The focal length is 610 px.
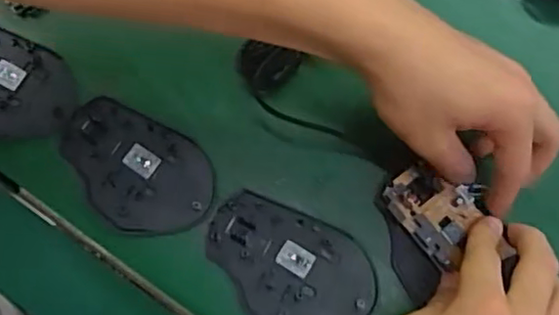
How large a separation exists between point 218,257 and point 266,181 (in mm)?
65

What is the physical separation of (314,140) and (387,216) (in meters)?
0.069

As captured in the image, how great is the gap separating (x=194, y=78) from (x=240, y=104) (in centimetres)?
3.7

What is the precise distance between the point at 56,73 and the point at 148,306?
0.559ft

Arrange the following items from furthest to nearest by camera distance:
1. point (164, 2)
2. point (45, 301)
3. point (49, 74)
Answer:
point (49, 74), point (45, 301), point (164, 2)

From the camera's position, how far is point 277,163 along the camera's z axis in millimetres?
423

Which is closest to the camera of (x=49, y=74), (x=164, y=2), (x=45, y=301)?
(x=164, y=2)

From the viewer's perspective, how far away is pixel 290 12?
31.1 centimetres

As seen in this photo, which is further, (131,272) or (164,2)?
(131,272)

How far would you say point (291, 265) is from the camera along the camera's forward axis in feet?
1.285

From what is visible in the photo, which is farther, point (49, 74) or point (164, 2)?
point (49, 74)

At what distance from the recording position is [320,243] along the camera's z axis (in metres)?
0.395

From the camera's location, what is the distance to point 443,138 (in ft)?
1.141

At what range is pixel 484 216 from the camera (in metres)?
0.397

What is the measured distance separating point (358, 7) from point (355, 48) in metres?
0.021

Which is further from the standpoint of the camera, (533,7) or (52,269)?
(533,7)

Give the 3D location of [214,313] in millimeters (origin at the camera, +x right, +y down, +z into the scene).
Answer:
(-42, 97, 385)

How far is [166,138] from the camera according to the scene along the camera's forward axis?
1.329 ft

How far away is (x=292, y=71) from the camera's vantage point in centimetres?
42.0

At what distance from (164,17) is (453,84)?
15.8cm

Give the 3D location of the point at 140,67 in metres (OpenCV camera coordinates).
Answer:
(-0.097, -0.062, 0.415)

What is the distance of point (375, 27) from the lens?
1.034ft

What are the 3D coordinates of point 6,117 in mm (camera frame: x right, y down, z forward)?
(-187, -27, 405)
